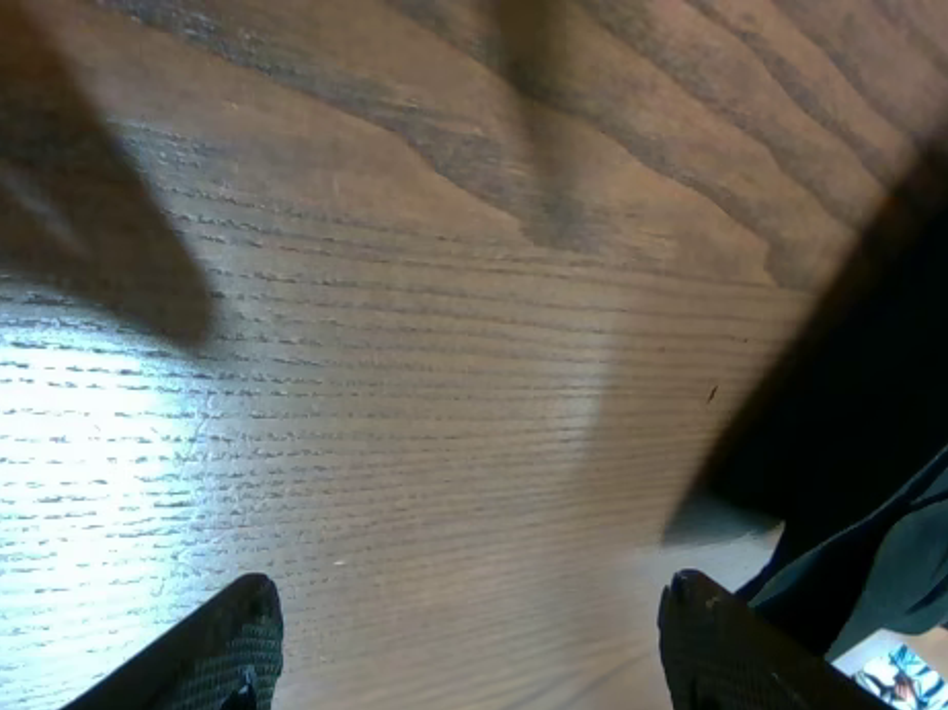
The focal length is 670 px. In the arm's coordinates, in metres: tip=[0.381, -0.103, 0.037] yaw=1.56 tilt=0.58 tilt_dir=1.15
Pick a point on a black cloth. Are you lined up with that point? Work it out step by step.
Black cloth: at (930, 454)
Where the gripper would land: (339, 410)
Offset right in the picture: about 0.152 m
Offset up in the picture: about -0.048 m
Picture right, in the arm's axes = (cos(yaw), sin(yaw)) = (cos(1.56), sin(1.56)) = (0.011, 1.000)
Picture up, in the arm's axes = (-sin(yaw), cos(yaw)) = (-1.000, 0.011)
Move = offset right * picture right + offset up * picture up = 0.152 * (0.011, 1.000) + (-0.048) * (-1.000, 0.011) = (0.050, 0.151) m
New position = tip + move = (0.381, -0.103) + (0.050, 0.151) = (0.431, 0.048) m
Length of the move = sqrt(0.050^2 + 0.151^2) = 0.159 m
Lined up (within 0.02 m)? 0.159 >= 0.02, so no
